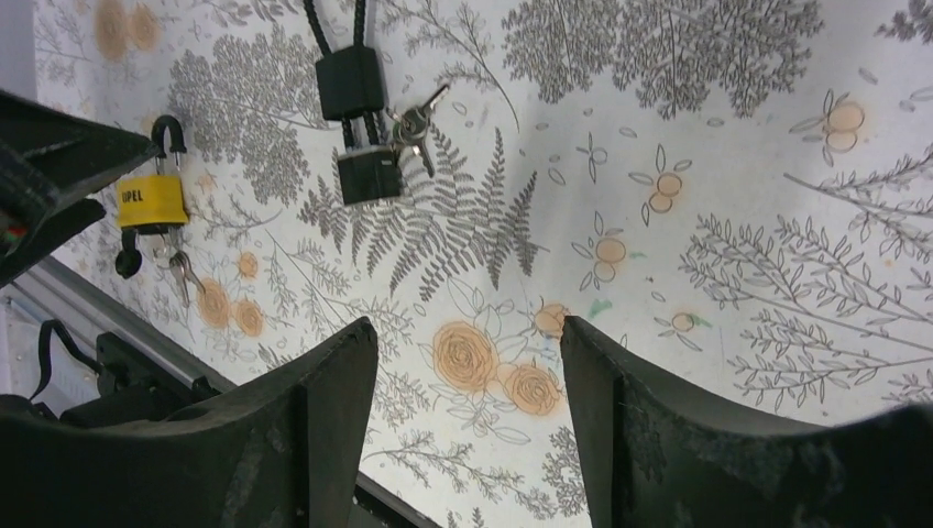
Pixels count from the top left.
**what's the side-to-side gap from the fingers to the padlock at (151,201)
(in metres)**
0.222 metres left, approximately.

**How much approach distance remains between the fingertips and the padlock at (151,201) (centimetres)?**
Approx. 16.5 centimetres.

